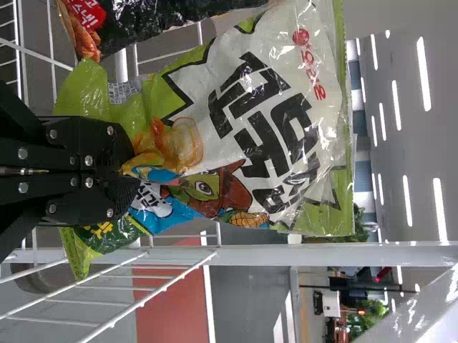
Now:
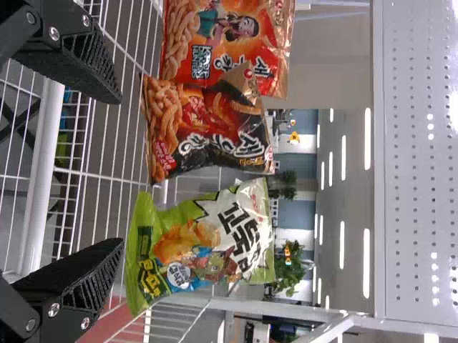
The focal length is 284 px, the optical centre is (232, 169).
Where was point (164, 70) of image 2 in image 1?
out of view
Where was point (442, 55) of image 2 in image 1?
out of view
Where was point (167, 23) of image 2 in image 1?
out of view
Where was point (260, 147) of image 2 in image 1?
out of view
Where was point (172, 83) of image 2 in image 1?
out of view
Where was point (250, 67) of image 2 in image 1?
out of view
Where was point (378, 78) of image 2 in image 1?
out of view
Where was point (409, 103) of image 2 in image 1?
out of view
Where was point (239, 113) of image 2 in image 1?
out of view
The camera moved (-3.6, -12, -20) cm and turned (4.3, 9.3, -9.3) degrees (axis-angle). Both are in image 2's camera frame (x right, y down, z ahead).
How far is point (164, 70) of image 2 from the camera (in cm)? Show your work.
Match in image 1: out of view, so can't triangulate
Estimated depth: about 46.1 cm
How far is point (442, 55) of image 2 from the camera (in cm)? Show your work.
Match in image 1: out of view, so can't triangulate
Estimated depth: about 44.1 cm
